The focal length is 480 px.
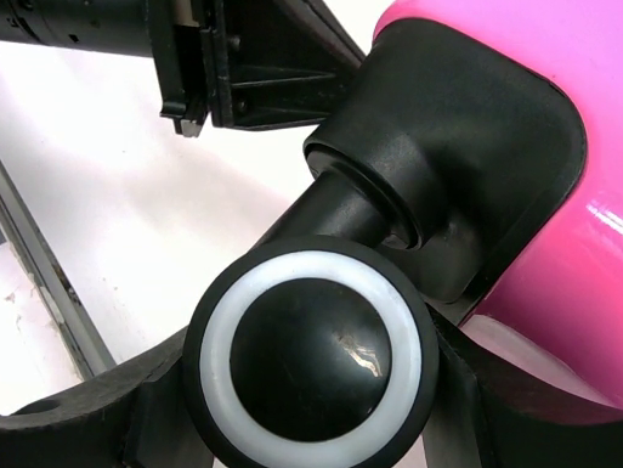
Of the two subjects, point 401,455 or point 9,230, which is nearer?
point 401,455

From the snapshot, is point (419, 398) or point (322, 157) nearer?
point (419, 398)

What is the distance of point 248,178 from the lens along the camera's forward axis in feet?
1.252

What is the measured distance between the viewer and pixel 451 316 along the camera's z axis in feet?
0.437

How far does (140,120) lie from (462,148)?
36.9 cm

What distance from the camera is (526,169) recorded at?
104mm

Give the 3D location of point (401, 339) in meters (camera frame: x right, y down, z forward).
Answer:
(0.018, 0.021, 0.093)

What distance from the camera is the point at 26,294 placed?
0.371 m

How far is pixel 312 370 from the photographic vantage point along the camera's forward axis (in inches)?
3.62

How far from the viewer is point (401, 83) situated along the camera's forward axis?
0.122 m

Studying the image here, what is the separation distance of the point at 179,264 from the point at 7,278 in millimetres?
138

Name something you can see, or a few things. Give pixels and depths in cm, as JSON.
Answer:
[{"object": "wheel", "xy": [311, 376], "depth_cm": 9.2}]

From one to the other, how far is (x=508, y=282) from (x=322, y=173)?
0.180 feet

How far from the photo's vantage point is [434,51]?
120 mm

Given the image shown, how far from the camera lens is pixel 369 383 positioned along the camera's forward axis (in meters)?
0.090

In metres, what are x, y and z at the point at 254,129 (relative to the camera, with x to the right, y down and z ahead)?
(-0.026, -0.048, 0.227)

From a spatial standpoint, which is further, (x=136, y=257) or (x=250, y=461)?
(x=136, y=257)

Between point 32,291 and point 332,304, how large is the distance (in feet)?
1.152
